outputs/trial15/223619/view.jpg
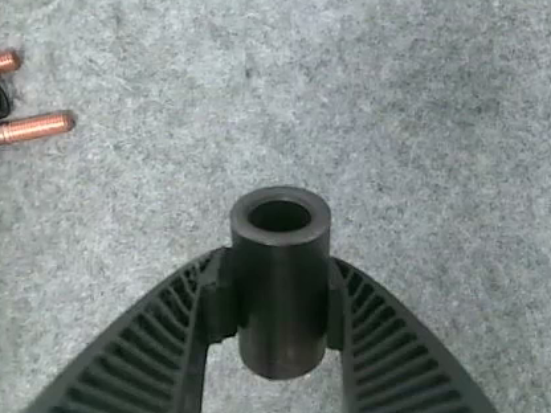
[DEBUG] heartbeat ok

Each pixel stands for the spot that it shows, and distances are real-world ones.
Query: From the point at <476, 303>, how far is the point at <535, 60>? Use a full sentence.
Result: The segment joining the point at <476, 303> and the point at <535, 60> has a length of 11.2 cm.
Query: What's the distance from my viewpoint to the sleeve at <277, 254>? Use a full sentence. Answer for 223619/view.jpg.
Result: Looking through the camera, the sleeve at <277, 254> is about 11.5 cm away.
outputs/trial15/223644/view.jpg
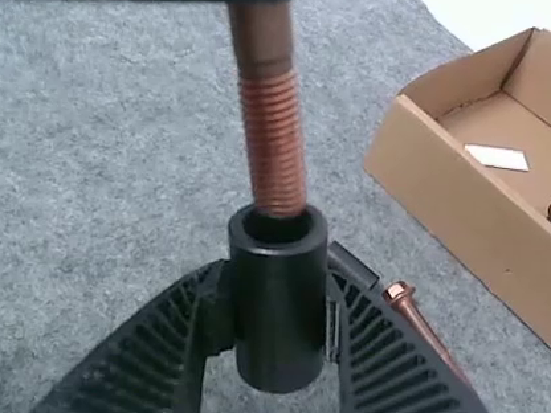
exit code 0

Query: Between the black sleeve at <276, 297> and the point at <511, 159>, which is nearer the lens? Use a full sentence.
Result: Checking the point at <511, 159> against the black sleeve at <276, 297>, the one with less depth is the black sleeve at <276, 297>.
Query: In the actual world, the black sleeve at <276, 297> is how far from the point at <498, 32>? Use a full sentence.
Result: Going straight from the black sleeve at <276, 297> to the point at <498, 32> covers 47.6 cm.
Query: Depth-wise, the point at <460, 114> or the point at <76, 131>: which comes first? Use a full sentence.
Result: Of the point at <460, 114> and the point at <76, 131>, the one in front from the camera's view is the point at <76, 131>.
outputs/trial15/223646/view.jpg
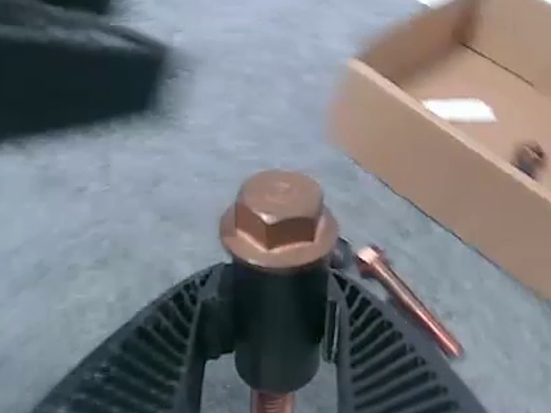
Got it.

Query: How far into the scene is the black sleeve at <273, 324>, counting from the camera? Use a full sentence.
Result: The z-distance from the camera to the black sleeve at <273, 324> is 11.9 cm.
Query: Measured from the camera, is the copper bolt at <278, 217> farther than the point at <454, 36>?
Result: Nope
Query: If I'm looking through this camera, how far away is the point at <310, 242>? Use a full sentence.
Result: From the viewpoint of this photo, the point at <310, 242> is 11.1 cm away.
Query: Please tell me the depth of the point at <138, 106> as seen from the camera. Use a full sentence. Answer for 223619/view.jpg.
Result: From the look of it, the point at <138, 106> is 28.5 cm from the camera.
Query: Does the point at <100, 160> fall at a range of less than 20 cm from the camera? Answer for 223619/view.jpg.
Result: Nope
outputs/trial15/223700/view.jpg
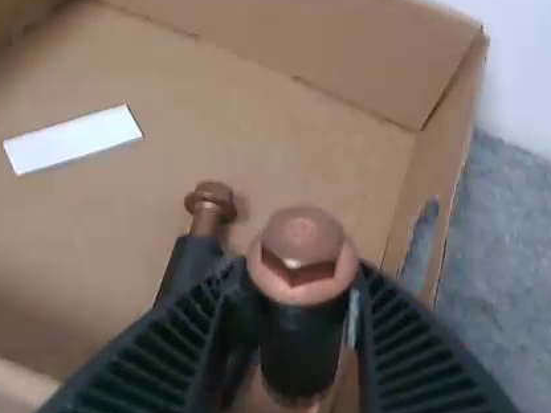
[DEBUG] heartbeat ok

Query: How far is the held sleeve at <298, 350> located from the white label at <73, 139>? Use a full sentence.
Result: The 3D distance between the held sleeve at <298, 350> and the white label at <73, 139> comes to 16.0 cm.
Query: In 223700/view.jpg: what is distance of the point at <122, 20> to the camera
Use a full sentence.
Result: From the lens, the point at <122, 20> is about 28.5 cm away.
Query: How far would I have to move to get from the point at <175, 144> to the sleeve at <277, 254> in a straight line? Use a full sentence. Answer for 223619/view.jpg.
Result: The distance from the point at <175, 144> to the sleeve at <277, 254> is 17.7 cm.
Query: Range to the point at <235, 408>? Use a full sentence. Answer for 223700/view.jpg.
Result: The distance between the lens and the point at <235, 408> is 20.3 cm.
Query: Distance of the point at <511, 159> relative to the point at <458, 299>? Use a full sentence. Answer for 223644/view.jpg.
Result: As the crow flies, the point at <458, 299> to the point at <511, 159> is 14.1 cm.
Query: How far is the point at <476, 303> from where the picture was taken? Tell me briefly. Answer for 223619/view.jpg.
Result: The point at <476, 303> is at a depth of 25.5 cm.
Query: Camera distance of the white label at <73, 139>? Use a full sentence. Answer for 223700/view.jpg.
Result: The image puts the white label at <73, 139> at a depth of 24.4 cm.
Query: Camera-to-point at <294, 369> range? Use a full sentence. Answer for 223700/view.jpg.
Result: The estimated depth of the point at <294, 369> from the camera is 12.7 cm.
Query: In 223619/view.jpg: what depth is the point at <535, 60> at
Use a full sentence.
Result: From where the picture was taken, the point at <535, 60> is about 26.0 cm away.
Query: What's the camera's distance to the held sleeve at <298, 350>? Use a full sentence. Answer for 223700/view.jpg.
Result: The held sleeve at <298, 350> appears at a camera distance of 12.1 cm.
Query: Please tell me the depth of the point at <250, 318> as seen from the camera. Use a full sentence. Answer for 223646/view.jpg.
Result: The point at <250, 318> has a depth from the camera of 12.0 cm.
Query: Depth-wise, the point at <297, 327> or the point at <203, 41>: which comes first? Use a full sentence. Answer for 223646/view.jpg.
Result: Checking the point at <297, 327> against the point at <203, 41>, the one with less depth is the point at <297, 327>.
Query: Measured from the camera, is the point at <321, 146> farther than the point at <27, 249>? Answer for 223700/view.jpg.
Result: Yep
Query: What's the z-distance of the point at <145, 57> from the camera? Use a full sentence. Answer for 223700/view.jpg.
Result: In camera coordinates, the point at <145, 57> has a depth of 27.6 cm.
